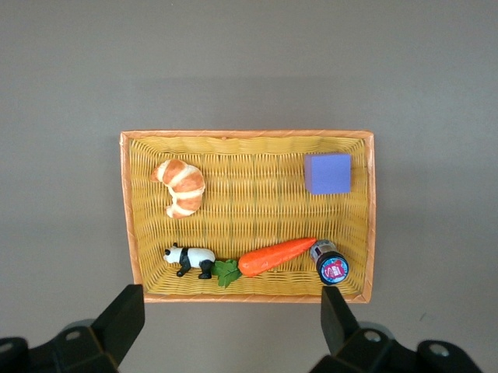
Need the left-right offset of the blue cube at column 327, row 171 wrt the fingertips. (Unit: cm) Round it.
right by 13
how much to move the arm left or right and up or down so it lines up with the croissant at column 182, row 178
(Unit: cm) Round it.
left by 10; up by 5
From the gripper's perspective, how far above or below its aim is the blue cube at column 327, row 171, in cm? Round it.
up by 6
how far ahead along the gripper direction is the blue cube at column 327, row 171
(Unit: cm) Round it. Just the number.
31
